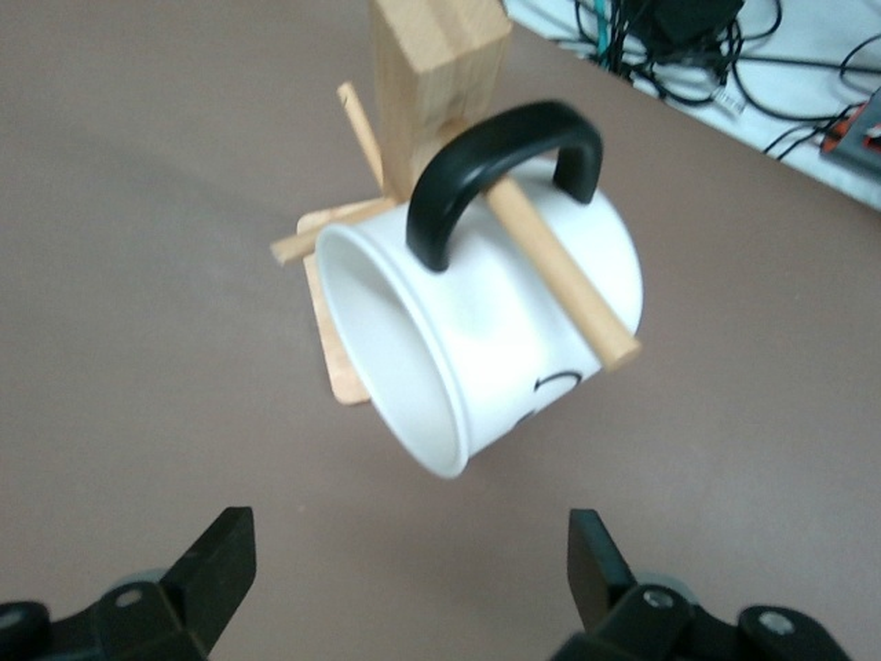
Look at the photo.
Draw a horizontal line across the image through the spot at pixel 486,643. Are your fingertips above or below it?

above

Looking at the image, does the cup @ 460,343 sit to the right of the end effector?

yes

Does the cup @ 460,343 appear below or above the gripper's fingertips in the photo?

above

